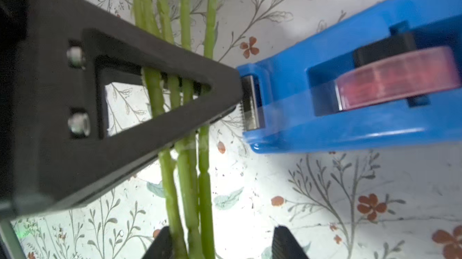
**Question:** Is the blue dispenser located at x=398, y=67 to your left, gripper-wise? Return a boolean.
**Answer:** false

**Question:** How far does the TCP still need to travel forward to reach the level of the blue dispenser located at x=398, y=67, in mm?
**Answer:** 17 millimetres

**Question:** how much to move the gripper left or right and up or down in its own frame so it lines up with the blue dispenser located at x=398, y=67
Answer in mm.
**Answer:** right 60 millimetres, up 63 millimetres

